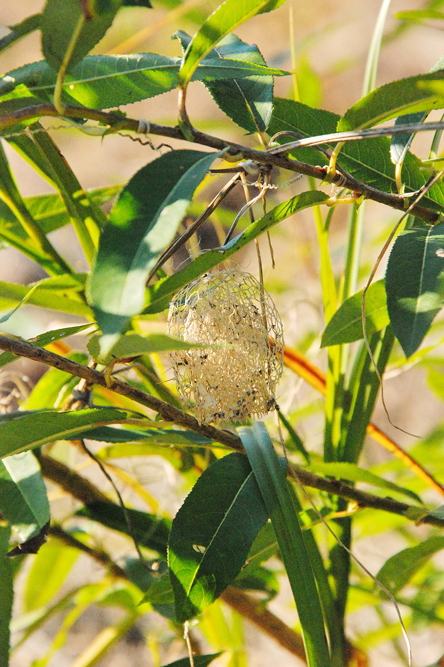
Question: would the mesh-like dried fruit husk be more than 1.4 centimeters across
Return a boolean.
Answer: true

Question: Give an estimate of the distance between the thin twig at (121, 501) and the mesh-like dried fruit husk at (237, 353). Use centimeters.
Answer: I get 7.4 centimeters.

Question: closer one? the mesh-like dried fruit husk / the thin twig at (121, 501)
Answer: The mesh-like dried fruit husk, by the look of it.

